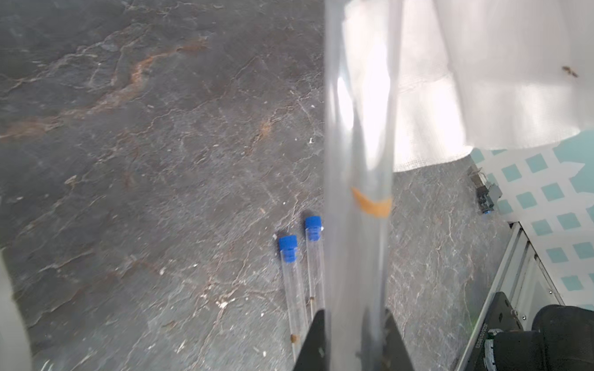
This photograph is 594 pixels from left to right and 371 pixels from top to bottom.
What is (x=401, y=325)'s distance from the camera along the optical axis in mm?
317

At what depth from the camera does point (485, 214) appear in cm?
49.9

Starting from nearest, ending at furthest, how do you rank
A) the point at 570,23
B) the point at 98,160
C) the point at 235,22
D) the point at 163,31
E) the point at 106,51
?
the point at 570,23, the point at 98,160, the point at 106,51, the point at 163,31, the point at 235,22

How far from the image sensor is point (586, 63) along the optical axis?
9.9cm

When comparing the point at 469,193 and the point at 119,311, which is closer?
the point at 119,311

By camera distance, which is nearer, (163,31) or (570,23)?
(570,23)

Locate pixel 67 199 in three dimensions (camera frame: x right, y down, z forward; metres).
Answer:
(-0.140, 0.007, 0.215)

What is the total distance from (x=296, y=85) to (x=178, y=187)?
0.581 feet

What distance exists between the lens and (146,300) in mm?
218

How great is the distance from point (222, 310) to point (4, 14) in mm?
242

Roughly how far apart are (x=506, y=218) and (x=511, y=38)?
601 millimetres

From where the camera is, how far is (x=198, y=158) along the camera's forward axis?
265mm

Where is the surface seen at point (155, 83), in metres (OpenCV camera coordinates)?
(-0.116, -0.082, 0.267)

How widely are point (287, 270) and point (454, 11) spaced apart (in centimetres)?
22.1

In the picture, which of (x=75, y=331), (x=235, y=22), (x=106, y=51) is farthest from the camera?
(x=235, y=22)

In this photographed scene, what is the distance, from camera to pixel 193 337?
224 mm

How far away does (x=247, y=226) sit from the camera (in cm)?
26.8

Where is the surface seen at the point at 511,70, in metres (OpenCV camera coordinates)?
(0.098, -0.050, 0.117)

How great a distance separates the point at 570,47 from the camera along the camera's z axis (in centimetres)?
10.0

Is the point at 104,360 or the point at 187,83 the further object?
the point at 187,83

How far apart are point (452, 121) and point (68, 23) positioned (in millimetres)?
286

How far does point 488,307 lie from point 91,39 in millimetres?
544

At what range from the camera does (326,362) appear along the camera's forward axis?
7.7 centimetres
